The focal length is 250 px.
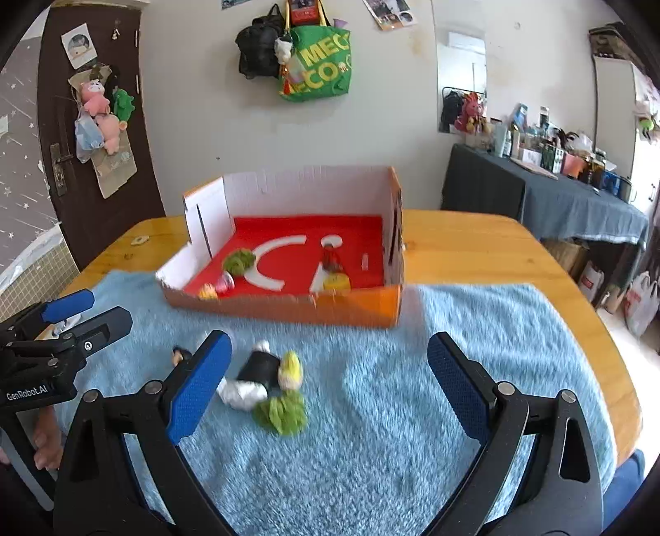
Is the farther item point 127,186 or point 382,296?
point 127,186

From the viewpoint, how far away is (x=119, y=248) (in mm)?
442

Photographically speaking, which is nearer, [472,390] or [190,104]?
[472,390]

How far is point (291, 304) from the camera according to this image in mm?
227

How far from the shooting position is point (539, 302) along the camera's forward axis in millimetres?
233

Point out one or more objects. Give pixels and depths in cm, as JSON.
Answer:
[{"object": "black-and-white toy", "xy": [254, 379], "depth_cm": 18.7}, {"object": "orange box", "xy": [289, 307], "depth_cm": 23.1}, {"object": "green leafy toy", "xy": [283, 414], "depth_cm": 16.8}]

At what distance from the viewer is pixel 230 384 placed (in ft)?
0.597

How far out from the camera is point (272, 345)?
0.766 feet

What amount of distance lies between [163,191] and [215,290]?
58.93 inches

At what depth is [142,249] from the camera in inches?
17.00

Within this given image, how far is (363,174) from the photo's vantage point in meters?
0.348

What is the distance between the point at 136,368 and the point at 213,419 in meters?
0.119

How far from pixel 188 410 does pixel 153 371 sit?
20.4 cm

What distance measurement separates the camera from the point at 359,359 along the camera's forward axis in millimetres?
215

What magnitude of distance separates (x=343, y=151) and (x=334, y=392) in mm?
1183

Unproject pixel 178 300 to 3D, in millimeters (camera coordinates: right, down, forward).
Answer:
(-178, 34, 262)

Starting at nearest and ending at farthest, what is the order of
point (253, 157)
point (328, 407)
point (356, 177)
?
point (328, 407)
point (356, 177)
point (253, 157)

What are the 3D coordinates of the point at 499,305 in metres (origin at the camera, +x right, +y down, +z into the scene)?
(0.194, 0.038, 0.240)
